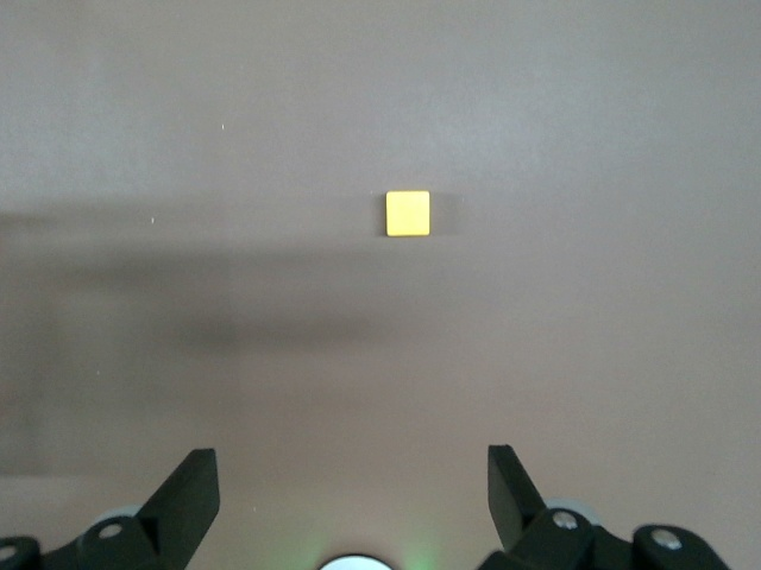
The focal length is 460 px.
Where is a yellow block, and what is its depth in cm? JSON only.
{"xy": [408, 207], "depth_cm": 54.0}
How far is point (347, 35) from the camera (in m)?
0.536
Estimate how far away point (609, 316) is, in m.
0.593
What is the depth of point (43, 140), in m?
0.582
